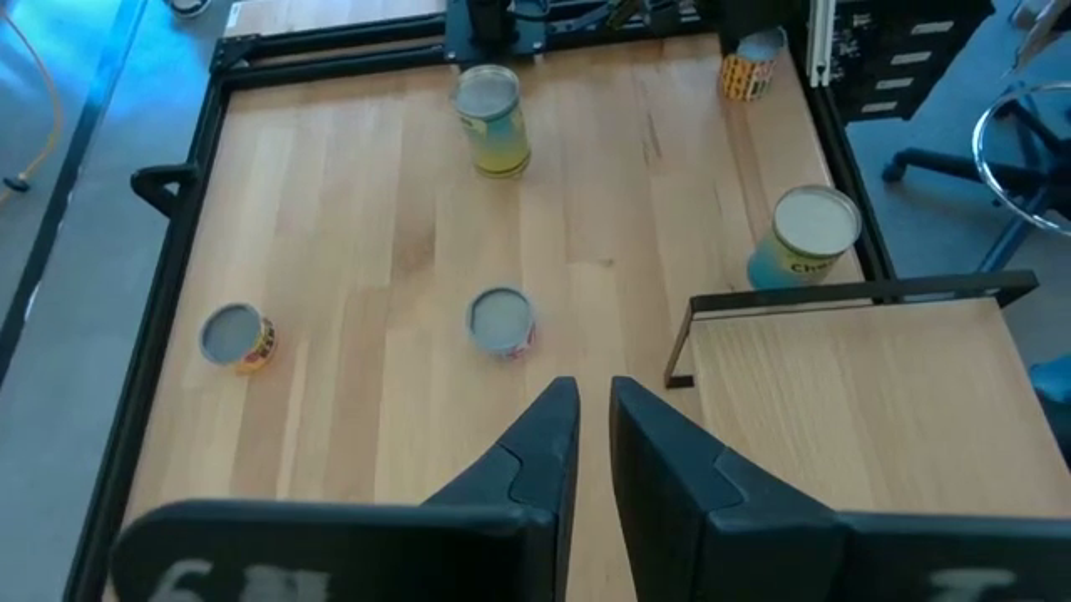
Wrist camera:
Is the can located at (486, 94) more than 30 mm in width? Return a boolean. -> True
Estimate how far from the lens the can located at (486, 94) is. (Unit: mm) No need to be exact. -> 537
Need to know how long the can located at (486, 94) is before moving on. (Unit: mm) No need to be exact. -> 115
